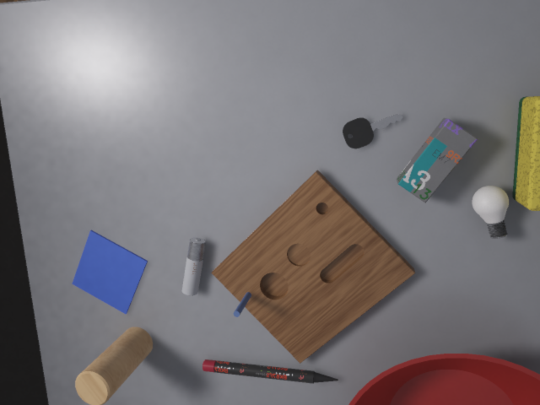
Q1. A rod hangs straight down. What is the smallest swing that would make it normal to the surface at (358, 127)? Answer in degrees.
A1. 0°

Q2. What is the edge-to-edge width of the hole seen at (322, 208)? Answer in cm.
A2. 1 cm

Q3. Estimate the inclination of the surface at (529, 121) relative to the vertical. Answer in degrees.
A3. 0°

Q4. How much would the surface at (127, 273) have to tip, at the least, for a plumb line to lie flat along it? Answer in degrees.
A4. 90°

